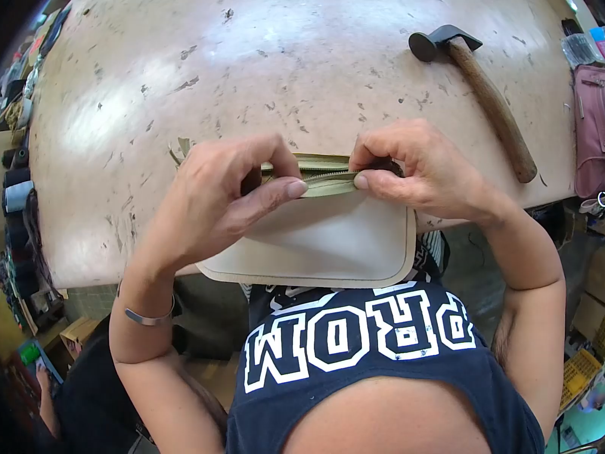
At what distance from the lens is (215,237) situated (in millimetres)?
126

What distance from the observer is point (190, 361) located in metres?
1.14

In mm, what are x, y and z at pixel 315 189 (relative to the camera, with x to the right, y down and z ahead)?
(9, -26, 164)

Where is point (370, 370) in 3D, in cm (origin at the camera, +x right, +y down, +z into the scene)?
(5.1, 11.2, 15.0)

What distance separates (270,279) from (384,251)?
0.12 meters

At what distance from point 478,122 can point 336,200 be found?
0.19 meters

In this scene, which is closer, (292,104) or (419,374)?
(419,374)

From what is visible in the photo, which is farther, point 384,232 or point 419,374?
point 384,232

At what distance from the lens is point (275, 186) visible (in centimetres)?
13.9

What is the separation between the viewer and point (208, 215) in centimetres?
11.7

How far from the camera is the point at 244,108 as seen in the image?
0.20 metres

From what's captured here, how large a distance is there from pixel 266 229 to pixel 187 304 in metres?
1.09

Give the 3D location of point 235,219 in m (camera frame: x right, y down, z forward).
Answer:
(-0.038, -0.004, 0.127)

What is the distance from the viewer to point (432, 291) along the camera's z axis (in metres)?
0.19

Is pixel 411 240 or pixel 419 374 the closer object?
pixel 419 374

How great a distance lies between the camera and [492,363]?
130mm

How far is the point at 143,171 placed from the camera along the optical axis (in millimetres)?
222

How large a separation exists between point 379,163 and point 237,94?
0.15 metres

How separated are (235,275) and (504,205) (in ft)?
0.83

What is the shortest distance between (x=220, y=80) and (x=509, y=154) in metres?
0.33

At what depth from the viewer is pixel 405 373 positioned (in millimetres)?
140
